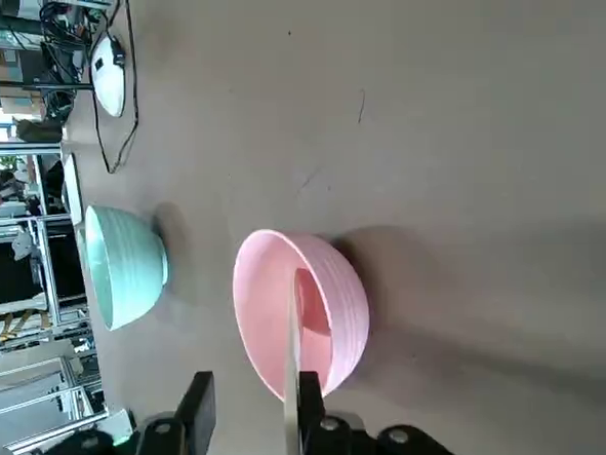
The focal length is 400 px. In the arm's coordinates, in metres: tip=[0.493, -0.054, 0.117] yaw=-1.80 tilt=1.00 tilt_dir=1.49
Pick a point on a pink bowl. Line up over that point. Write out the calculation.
Pink bowl: at (333, 298)
Going straight down, the gripper lands at: (448, 316)
Error right in the picture ~ -0.037 m
Error up in the picture ~ 0.011 m
Picture right, in the arm's axes = (cos(yaw), sin(yaw)) = (cos(-1.80), sin(-1.80)) = (-0.227, -0.974)
Picture up, in the arm's axes = (-sin(yaw), cos(yaw)) = (0.974, -0.227)
Move = error right * picture right + error up * picture up = -0.037 * (-0.227, -0.974) + 0.011 * (0.974, -0.227) = (0.019, 0.034) m
Goal = tip + move = (0.493, -0.054) + (0.019, 0.034) = (0.512, -0.020) m
Distance to move = sqrt(0.019**2 + 0.034**2) = 0.039 m
Lined up to begin with (within 0.02 m)? 0.039 >= 0.02, so no
